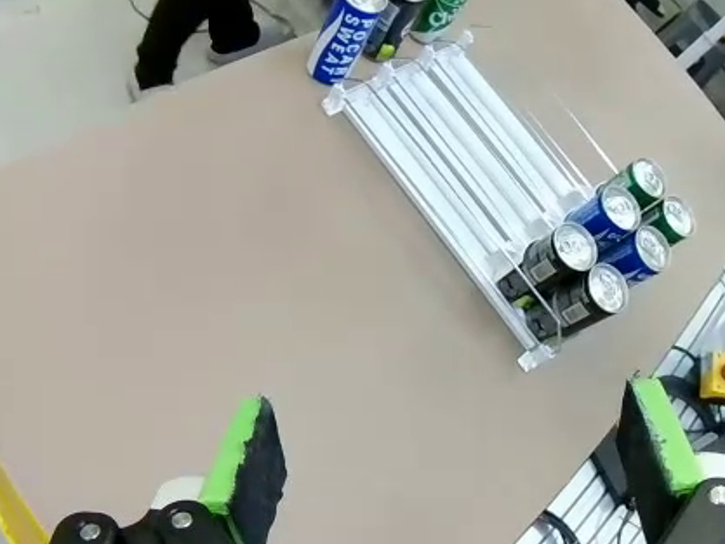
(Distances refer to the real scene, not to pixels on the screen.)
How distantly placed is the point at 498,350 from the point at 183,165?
38.1cm

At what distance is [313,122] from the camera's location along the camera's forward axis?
683 millimetres

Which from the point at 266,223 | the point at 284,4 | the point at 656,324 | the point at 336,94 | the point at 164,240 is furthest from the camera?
the point at 284,4

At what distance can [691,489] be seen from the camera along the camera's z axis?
98mm

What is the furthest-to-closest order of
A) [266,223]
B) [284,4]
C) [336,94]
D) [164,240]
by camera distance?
[284,4]
[336,94]
[266,223]
[164,240]

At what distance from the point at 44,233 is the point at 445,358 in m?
0.414

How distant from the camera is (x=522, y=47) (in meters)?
0.859

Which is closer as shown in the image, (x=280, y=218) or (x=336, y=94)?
(x=280, y=218)

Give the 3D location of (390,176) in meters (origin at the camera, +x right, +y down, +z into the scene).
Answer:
(0.031, -0.106, 0.694)

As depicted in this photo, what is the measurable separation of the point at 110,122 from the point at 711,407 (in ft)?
3.163

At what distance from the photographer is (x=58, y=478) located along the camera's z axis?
0.472 m

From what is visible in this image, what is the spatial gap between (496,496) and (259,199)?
385 millimetres

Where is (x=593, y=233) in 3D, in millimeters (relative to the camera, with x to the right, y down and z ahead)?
(240, -38, 625)

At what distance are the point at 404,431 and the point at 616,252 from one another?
0.285 m

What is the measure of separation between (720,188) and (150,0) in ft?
5.391

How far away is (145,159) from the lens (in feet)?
1.968

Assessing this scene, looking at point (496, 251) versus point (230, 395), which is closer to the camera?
point (230, 395)

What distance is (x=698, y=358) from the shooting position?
3.165ft

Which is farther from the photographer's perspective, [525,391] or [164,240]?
[525,391]

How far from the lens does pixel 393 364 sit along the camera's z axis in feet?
2.023

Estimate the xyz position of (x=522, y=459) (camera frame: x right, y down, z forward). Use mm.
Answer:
(165, 199, 627)

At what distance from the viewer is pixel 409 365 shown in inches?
24.46

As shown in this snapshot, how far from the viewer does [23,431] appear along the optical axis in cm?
47.5
